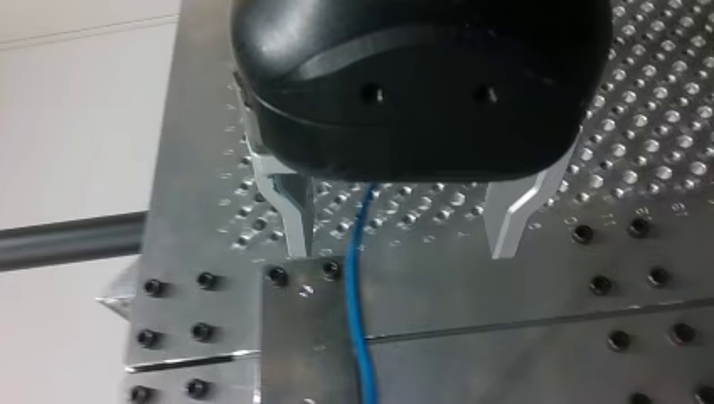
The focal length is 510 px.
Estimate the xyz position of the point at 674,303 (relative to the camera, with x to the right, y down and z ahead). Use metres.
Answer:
(0.159, 0.046, 0.262)

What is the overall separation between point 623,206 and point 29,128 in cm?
147.5

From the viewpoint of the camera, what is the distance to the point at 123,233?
13.94 inches

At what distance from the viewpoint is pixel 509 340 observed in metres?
0.260

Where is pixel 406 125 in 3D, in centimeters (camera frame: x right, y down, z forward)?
(0.8, -1.6, 9.3)

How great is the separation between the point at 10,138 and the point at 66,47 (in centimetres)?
32.6

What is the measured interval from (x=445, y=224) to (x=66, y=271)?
1116mm

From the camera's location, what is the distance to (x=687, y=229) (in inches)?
11.03

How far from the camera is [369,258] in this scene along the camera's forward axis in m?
0.292

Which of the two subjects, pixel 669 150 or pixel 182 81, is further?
pixel 182 81

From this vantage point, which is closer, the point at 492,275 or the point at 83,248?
the point at 492,275

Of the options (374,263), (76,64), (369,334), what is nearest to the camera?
(369,334)

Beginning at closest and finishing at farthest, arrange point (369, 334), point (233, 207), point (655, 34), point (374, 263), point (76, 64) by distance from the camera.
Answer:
1. point (369, 334)
2. point (374, 263)
3. point (233, 207)
4. point (655, 34)
5. point (76, 64)

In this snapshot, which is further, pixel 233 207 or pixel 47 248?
pixel 47 248

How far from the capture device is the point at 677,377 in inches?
9.58

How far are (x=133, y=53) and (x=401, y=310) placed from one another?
4.679 feet

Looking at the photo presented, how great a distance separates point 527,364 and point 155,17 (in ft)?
4.980

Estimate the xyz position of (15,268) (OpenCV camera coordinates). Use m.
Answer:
(-0.245, 0.039, 0.364)

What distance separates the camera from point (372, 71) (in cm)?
8.3

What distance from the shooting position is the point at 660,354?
9.82 inches

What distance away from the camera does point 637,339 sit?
254 millimetres

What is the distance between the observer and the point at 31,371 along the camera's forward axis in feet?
3.429

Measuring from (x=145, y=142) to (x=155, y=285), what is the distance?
1.096 metres
